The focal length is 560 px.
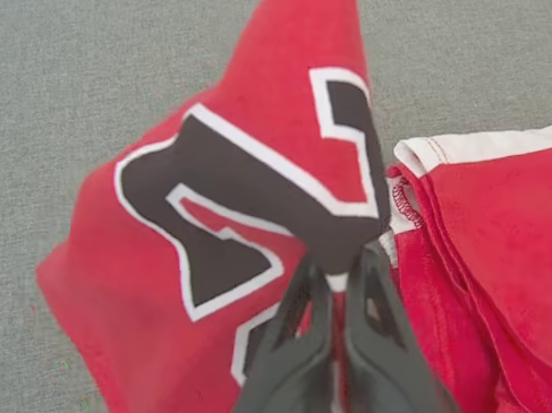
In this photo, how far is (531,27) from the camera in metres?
0.37

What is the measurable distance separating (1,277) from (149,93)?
12.4 cm

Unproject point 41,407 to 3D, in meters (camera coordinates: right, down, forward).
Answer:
(-0.103, 0.090, 0.264)

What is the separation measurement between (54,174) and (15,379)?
0.342 ft

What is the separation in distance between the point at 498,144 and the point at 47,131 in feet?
0.79

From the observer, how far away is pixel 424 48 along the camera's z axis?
1.147ft

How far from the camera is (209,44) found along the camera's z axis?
13.84 inches

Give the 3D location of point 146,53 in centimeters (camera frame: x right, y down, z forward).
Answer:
(-7.6, -9.2, 35.0)

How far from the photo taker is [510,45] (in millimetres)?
356

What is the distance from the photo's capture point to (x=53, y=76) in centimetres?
34.5

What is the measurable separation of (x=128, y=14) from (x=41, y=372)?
8.78 inches

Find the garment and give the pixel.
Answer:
[202, 252]

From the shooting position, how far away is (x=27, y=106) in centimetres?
33.5

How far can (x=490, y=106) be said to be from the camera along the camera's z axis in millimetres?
329

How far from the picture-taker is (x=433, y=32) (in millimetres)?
358
